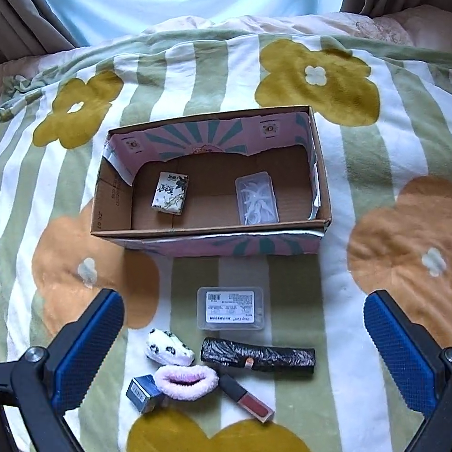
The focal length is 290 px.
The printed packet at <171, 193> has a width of 52mm.
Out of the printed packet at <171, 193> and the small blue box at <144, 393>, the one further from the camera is the printed packet.
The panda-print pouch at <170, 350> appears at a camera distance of 332mm.
